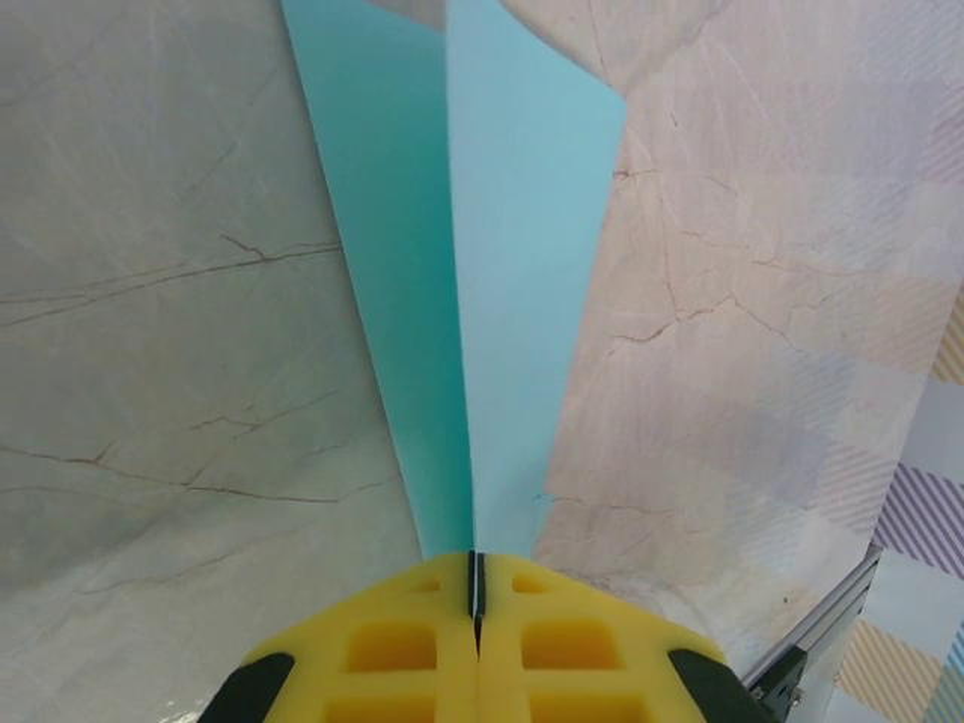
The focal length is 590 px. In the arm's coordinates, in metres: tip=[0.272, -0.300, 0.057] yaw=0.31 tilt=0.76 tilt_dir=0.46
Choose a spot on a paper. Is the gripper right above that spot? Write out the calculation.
Paper: at (497, 256)
Where the gripper would land: (343, 488)
Error right in the picture ≈ 0.041 m
Error up in the picture ≈ 0.043 m
Picture right, in the arm's axes = (cos(yaw), sin(yaw)) = (cos(0.31), sin(0.31)) = (0.952, 0.305)
Picture up, in the arm's axes = (-sin(yaw), cos(yaw)) = (-0.305, 0.952)
Move = error right * picture right + error up * picture up = 0.041 * (0.952, 0.305) + 0.043 * (-0.305, 0.952) = (0.026, 0.053) m
New position = tip + move = (0.272, -0.300) + (0.026, 0.053) = (0.298, -0.247) m
Length of the move = sqrt(0.026^2 + 0.053^2) = 0.059 m
Lined up (within 0.02 m)? 0.059 >= 0.02, so no
